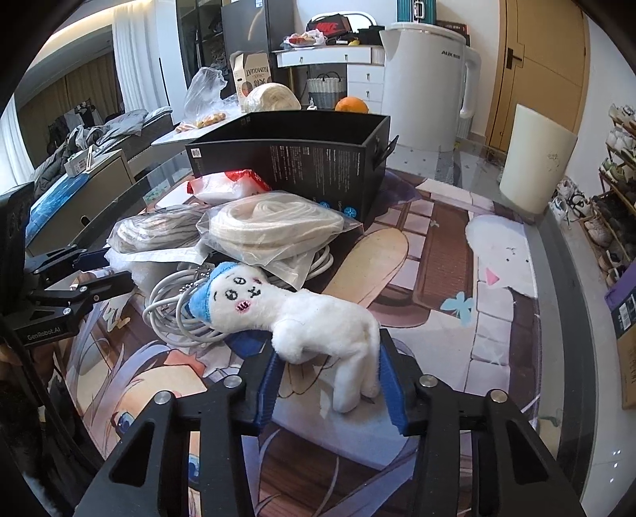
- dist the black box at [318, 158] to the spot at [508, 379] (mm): 196
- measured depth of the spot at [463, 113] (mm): 335
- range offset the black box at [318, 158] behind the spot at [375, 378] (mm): 51
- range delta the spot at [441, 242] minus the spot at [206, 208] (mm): 25
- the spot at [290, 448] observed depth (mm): 97
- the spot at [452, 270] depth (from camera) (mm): 169
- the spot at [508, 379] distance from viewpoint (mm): 111
